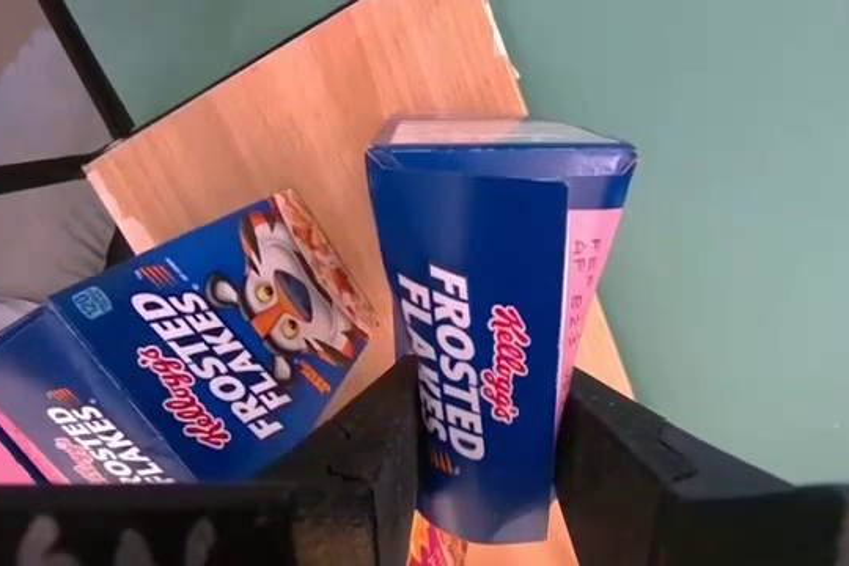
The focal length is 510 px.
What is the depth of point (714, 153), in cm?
21.6
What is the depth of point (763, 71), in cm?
20.1
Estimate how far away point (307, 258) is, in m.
0.201
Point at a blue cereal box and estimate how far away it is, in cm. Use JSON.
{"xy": [159, 382], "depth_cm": 12.3}
